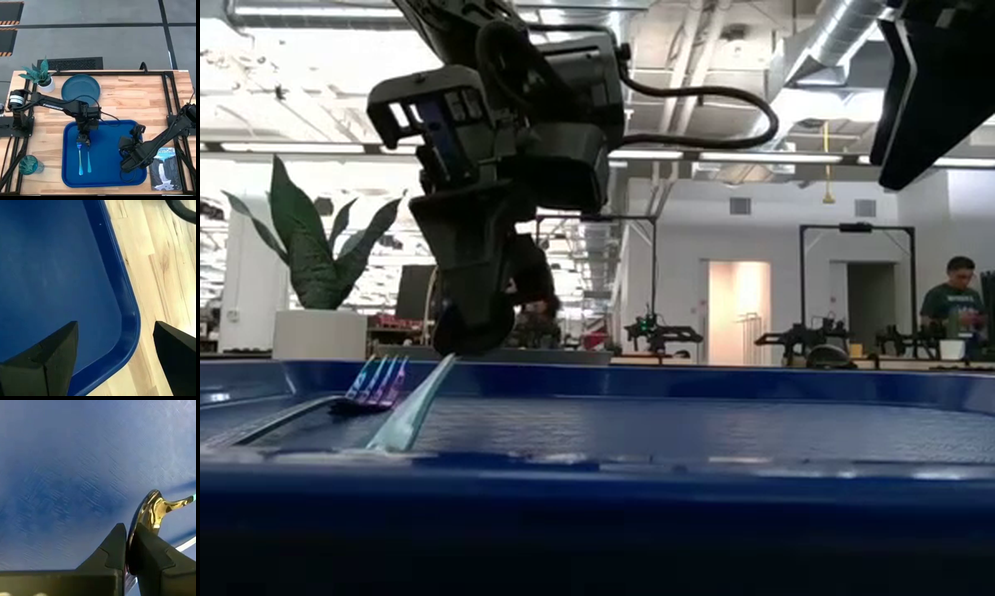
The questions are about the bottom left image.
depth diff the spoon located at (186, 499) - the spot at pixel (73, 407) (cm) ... 3.8
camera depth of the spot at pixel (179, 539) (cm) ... 17.8
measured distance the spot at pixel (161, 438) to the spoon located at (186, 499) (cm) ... 5.9
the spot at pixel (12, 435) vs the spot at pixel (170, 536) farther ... spot at pixel (170, 536)
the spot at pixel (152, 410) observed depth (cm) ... 15.4
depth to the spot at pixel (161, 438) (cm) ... 16.0
